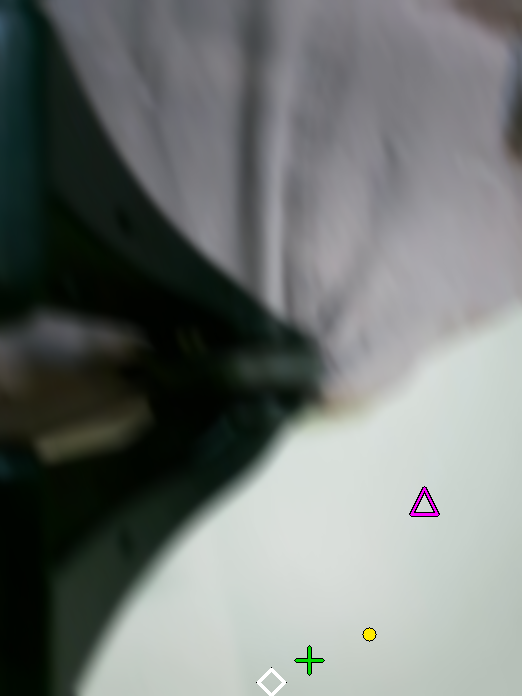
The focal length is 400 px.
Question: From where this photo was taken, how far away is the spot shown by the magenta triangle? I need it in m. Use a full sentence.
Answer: The image puts the spot shown by the magenta triangle at a depth of 0.110 meters.

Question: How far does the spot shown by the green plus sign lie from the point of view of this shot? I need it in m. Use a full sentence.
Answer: The distance between the lens and the spot shown by the green plus sign is 0.098 meters.

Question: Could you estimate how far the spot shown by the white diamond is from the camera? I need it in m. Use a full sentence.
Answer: The estimated depth of the spot shown by the white diamond from the camera is 0.096 meters.

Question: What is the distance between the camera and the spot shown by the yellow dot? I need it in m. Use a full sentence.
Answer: The z-distance from the camera to the spot shown by the yellow dot is 0.102 meters.

